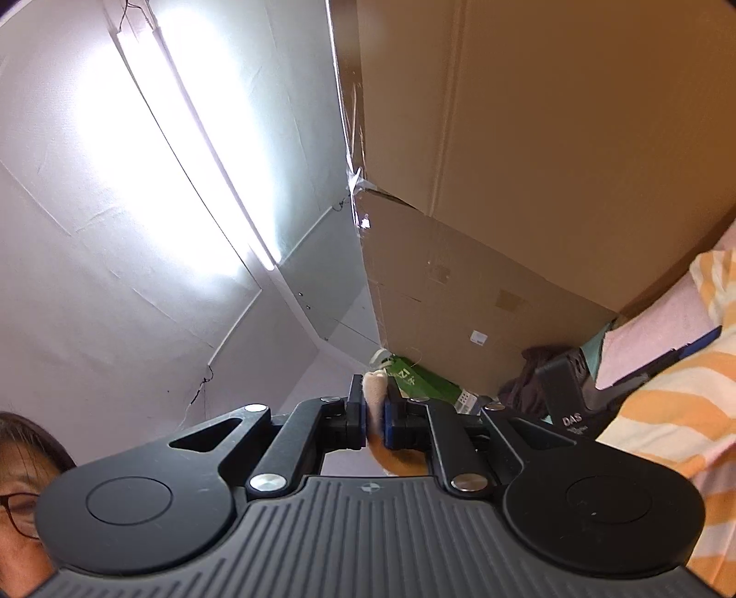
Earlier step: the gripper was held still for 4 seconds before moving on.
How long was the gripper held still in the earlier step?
It was held still for 4 seconds.
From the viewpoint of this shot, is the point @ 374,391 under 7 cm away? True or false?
False
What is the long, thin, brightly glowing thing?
a tube light
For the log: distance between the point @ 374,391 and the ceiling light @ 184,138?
Roughly 117.0 cm
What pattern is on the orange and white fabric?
wavy stripes
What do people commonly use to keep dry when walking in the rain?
an umbrella
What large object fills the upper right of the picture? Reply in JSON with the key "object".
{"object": "cardboard box"}
